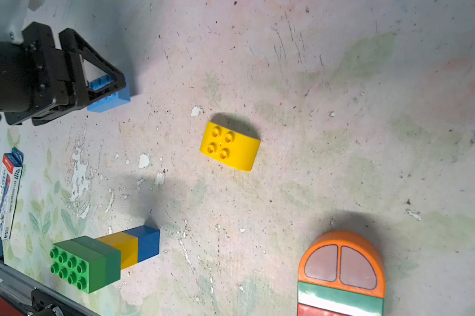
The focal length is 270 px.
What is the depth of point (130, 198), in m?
0.380
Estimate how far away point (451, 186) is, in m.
0.192
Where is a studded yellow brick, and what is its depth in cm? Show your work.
Location: (227, 146)
Opposite edges: (203, 137), (255, 157)
Size in pixels = √((255 − 203)² + (157 − 137)²) = 56 px
Physical size ≈ 5.7 cm
Distance from the camera = focal length × physical size ÷ size in pixels = 270 × 5.7 ÷ 56 = 27.5 cm
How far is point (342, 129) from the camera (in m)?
0.227
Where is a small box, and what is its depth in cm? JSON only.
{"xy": [13, 159], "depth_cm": 55.4}
